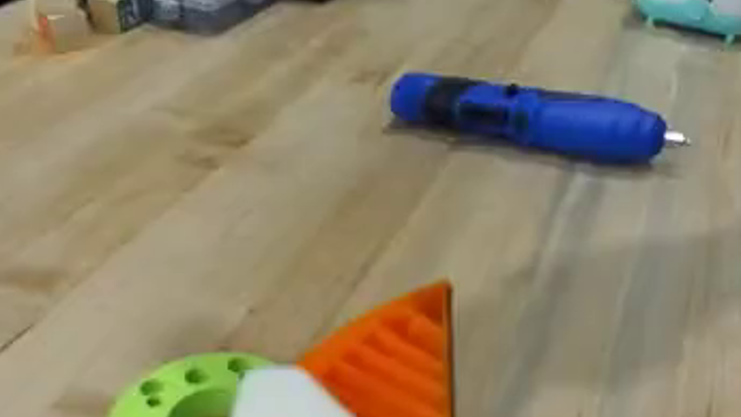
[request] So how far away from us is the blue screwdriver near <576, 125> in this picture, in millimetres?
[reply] around 559 mm
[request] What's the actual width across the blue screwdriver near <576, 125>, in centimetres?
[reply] around 4.0 cm
